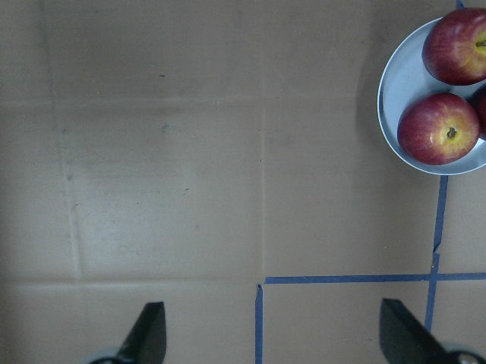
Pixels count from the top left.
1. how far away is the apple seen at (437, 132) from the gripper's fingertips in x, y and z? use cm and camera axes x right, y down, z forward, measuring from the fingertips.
(18.7, -10.9, 20.5)
